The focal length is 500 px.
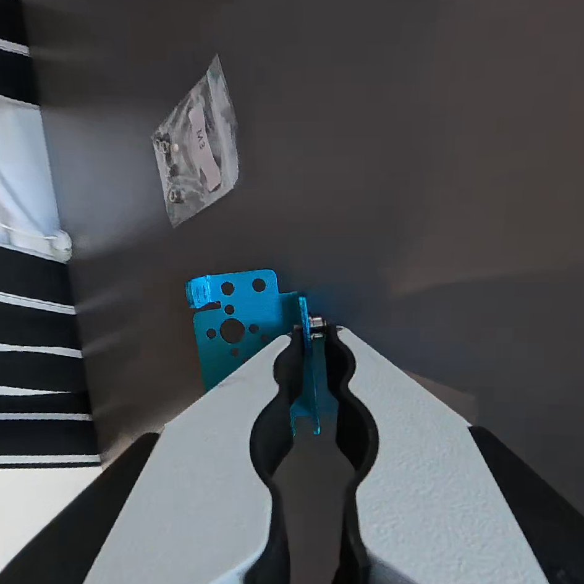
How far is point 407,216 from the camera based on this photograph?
0.129 m

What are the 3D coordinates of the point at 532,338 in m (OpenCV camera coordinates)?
(0.052, 0.011, 0.104)

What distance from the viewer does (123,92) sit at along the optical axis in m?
0.252

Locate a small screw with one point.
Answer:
(316,322)

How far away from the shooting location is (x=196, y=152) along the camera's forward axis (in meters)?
0.207

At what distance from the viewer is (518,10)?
0.103 meters

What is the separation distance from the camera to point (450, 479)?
79 millimetres

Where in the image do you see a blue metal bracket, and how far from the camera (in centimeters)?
(232, 330), 15.7 centimeters

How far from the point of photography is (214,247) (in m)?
0.205

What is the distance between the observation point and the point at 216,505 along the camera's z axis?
0.076 metres

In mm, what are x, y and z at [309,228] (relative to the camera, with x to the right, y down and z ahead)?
(6, -17, 159)

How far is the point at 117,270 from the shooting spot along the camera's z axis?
29.4cm
